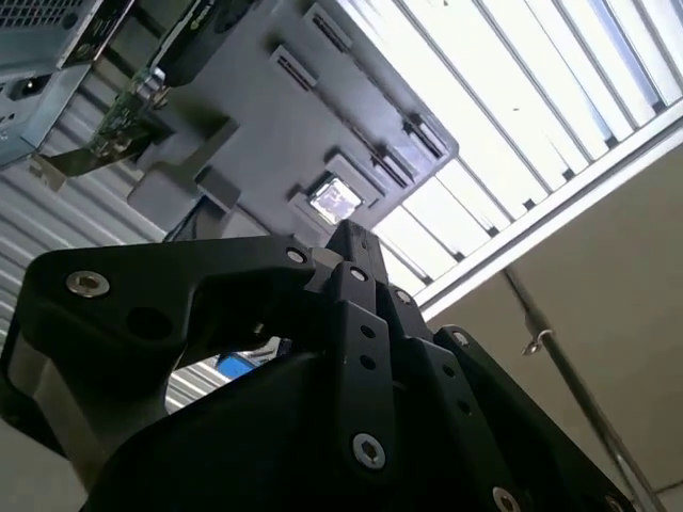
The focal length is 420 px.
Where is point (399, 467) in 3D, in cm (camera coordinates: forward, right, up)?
(6.2, 0.9, -3.2)

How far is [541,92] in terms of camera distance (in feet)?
1.083

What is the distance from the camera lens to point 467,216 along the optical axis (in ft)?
1.271

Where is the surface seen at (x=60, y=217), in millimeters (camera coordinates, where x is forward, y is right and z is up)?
(392, -263, 36)

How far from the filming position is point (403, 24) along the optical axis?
30.6 centimetres

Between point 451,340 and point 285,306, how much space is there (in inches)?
1.76

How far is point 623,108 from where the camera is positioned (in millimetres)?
336

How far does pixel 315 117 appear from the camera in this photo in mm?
334

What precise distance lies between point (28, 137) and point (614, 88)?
47.2 cm

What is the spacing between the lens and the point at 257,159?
353 mm

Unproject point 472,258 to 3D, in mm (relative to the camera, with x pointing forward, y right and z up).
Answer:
(411, 128, -3)

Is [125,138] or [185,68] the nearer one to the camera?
[185,68]

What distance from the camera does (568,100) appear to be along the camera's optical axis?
0.333 metres

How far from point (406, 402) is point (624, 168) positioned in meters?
0.369

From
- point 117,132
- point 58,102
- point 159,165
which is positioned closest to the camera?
point 159,165

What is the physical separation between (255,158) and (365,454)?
1.049 feet

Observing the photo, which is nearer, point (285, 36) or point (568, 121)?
point (285, 36)

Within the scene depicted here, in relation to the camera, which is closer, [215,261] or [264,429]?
[264,429]

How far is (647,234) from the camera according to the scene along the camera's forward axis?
80.5 cm

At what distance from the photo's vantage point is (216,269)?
0.299 ft

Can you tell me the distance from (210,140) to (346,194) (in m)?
0.118

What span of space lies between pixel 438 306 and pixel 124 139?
321 mm

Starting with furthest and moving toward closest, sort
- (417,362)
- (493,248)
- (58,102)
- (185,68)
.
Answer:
(493,248) → (58,102) → (185,68) → (417,362)
